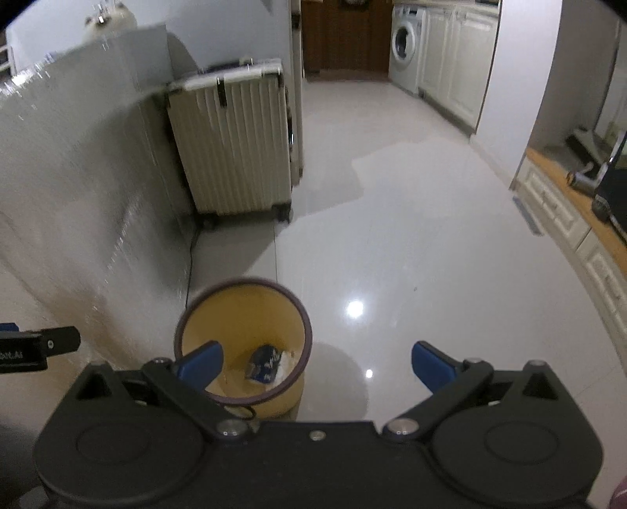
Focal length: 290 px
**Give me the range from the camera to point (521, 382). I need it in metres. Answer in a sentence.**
The distance between the lens and point (521, 382) is 0.070 m.

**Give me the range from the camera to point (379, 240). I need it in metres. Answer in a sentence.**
The distance between the lens and point (379, 240) is 0.985 m.

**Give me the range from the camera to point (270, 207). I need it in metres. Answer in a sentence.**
The distance between the lens and point (270, 207) is 0.996 m.

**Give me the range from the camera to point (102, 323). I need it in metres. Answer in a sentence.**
The distance between the lens and point (102, 323) is 0.390 m.

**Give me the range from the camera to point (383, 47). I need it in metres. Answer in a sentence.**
The distance between the lens and point (383, 47) is 2.295 m.

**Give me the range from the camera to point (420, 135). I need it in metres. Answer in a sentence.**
The distance between the lens and point (420, 135) is 1.551 m.

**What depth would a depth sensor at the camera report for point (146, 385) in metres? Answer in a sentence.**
The photo places point (146, 385) at a depth of 0.076 m.

